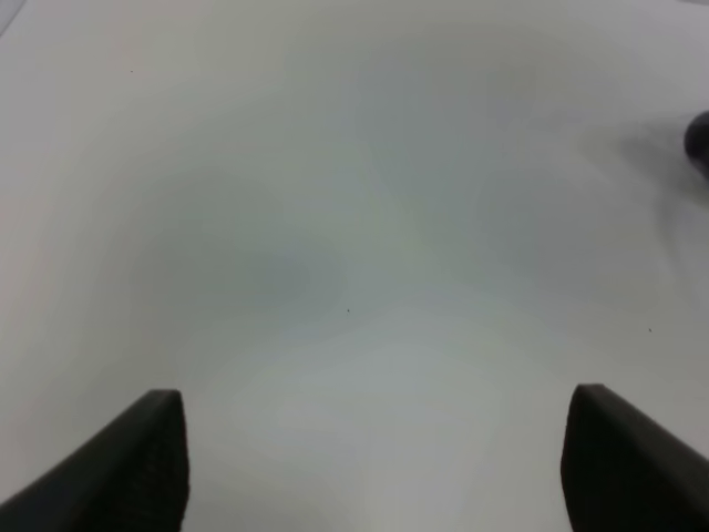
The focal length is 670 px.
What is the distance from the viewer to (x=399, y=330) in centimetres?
38.9

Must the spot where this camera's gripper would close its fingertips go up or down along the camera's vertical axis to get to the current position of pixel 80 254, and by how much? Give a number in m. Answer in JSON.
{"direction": "up", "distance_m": 0.040}

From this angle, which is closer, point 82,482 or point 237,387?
point 82,482

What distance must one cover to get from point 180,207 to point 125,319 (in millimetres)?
88

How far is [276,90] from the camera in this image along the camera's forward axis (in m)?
0.513

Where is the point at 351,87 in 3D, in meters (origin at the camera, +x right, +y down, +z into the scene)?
(-0.007, -0.142, 0.524)

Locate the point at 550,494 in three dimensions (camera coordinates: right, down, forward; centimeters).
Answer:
(9.4, 11.2, 33.7)

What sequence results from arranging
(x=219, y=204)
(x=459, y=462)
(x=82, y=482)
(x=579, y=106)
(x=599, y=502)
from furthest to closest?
(x=579, y=106) > (x=219, y=204) > (x=459, y=462) > (x=599, y=502) > (x=82, y=482)

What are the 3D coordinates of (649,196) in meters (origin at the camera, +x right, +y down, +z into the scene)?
(0.204, -0.052, 0.477)

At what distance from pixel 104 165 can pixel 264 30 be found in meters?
0.193

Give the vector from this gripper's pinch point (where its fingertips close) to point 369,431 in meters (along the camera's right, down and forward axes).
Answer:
(0.001, 0.054, 0.225)

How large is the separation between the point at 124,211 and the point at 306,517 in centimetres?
22.4

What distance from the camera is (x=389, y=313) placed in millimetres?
396

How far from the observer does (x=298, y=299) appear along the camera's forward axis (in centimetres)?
39.5

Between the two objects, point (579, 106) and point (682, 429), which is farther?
point (579, 106)

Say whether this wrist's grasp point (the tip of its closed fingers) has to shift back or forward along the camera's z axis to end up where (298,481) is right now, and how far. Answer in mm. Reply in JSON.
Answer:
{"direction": "forward", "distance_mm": 206}

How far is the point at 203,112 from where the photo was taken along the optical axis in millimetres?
490

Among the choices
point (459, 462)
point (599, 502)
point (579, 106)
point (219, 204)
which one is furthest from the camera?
point (579, 106)

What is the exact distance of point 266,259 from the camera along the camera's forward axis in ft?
1.351

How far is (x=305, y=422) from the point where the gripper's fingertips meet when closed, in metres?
0.233

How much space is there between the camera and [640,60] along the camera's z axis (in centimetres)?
57.8

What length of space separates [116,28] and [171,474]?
0.508 m

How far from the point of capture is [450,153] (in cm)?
48.6

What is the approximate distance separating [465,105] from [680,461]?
0.455m

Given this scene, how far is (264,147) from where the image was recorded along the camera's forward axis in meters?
0.472

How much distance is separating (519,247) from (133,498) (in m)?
0.362
